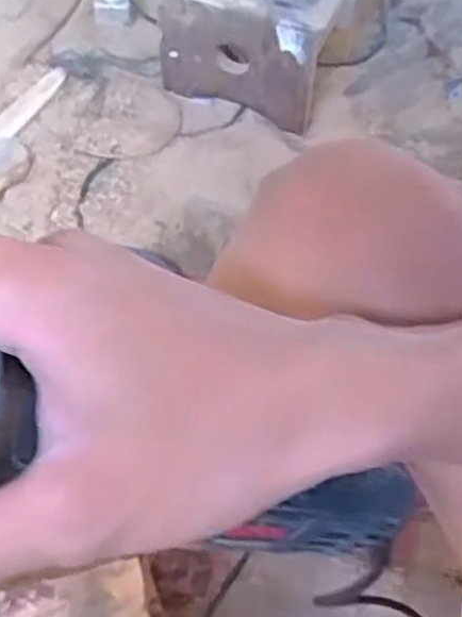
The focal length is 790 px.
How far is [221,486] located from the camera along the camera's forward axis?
21.2 centimetres

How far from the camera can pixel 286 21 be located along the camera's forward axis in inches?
36.83

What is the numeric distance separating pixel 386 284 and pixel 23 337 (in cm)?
16.5

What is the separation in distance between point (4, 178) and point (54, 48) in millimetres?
273

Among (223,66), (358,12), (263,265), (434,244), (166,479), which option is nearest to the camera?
(166,479)

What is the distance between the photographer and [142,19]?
118.8 centimetres

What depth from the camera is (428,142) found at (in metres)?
1.08

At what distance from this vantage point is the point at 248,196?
3.360ft

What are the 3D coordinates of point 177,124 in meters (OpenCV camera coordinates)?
(-0.075, -0.256, 1.090)

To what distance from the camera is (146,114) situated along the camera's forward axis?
3.574 ft

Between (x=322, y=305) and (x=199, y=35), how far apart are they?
0.77 m

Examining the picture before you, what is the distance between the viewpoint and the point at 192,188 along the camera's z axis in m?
1.02

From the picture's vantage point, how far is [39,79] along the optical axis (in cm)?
112.1

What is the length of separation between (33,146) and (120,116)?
12.5cm

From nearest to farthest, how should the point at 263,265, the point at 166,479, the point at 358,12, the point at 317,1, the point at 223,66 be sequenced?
the point at 166,479 → the point at 263,265 → the point at 317,1 → the point at 223,66 → the point at 358,12

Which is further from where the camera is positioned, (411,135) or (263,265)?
(411,135)

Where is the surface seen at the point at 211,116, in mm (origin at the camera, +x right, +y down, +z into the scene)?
(-28, -273, 1108)

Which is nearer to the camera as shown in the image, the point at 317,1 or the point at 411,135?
the point at 317,1

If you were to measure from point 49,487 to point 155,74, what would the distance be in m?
1.00

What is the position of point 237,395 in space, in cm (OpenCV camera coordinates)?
(0.2, 2.3, 21.3)

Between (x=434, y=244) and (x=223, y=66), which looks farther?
(x=223, y=66)

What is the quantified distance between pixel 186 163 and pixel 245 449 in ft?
2.81

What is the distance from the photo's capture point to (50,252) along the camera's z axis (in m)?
0.21
